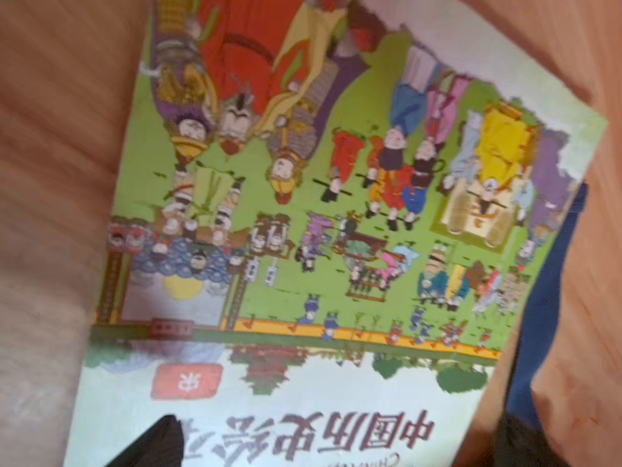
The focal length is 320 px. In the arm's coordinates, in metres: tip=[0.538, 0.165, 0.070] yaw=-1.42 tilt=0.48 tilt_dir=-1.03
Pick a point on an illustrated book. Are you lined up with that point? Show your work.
Illustrated book: at (317, 222)
Spot straight below the gripper: (287, 357)
Gap right in the picture ≈ 0.013 m
Gap up in the picture ≈ 0.052 m
Picture right, in the arm's axes = (cos(yaw), sin(yaw)) = (cos(-1.42), sin(-1.42)) = (0.150, -0.989)
Picture up, in the arm's axes = (-sin(yaw), cos(yaw)) = (0.989, 0.150)
Move = gap right · picture right + gap up · picture up = 0.013 · (0.150, -0.989) + 0.052 · (0.989, 0.150) = (0.053, -0.005) m
New position = tip + move = (0.538, 0.165) + (0.053, -0.005) = (0.591, 0.160) m
Length of the move = √(0.053² + (-0.005)²) = 0.053 m
Lined up (within 0.02 m)? 0.053 ≥ 0.02, so no
